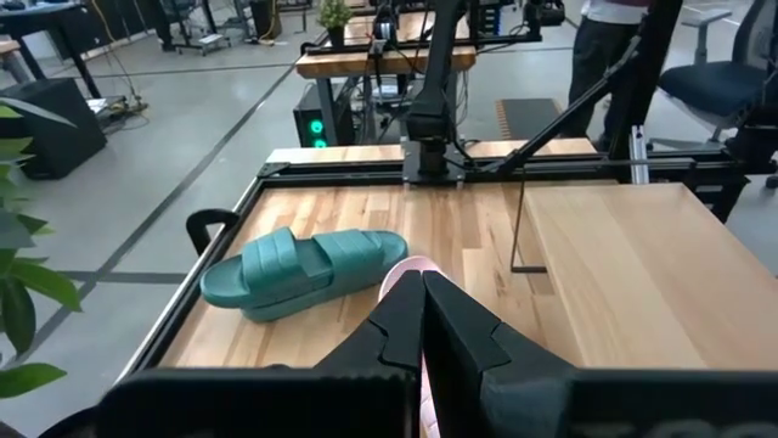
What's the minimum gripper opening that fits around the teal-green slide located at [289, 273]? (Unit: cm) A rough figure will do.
12 cm
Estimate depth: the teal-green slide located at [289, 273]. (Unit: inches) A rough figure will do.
21 in
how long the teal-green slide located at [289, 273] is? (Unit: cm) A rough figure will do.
29 cm
